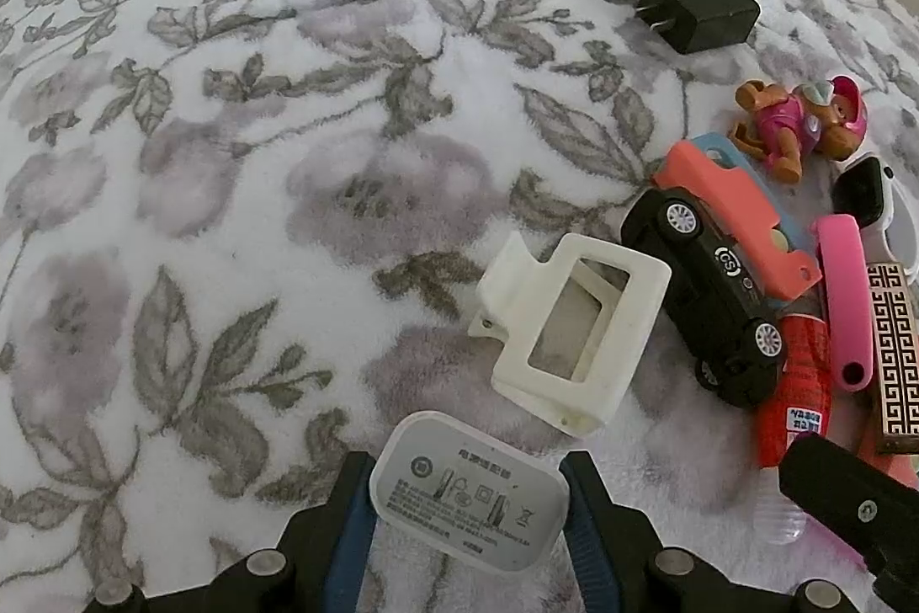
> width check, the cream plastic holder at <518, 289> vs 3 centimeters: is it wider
yes
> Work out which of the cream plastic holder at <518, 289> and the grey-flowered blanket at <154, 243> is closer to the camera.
the cream plastic holder
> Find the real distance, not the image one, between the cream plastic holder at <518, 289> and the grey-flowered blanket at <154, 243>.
13 centimeters
